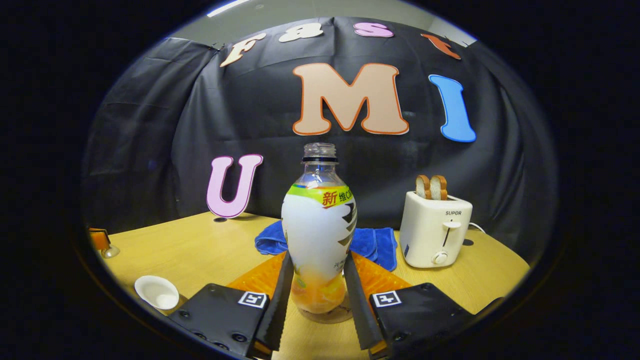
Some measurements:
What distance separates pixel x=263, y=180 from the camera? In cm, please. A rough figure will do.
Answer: 65 cm.
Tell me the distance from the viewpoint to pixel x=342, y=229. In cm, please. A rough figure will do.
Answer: 11 cm.
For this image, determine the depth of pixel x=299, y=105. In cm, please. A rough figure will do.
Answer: 52 cm.
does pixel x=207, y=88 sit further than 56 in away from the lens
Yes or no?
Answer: No.
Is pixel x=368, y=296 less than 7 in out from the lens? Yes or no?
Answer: Yes.
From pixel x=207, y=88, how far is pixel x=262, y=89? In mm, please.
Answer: 514 mm.
